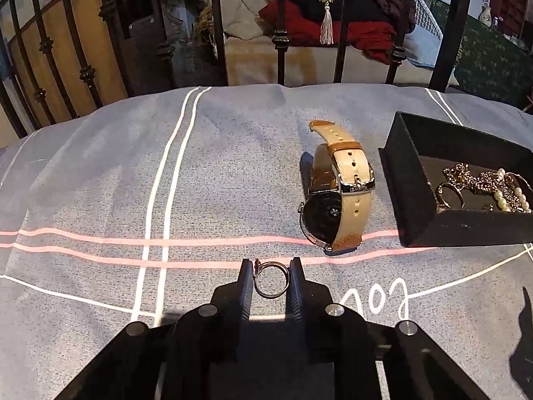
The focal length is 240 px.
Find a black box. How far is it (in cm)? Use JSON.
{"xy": [421, 145], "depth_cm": 17.8}
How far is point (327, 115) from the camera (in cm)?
20.0
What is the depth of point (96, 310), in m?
0.101
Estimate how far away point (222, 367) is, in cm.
9.4
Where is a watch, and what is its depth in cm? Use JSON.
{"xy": [348, 191], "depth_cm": 10.9}
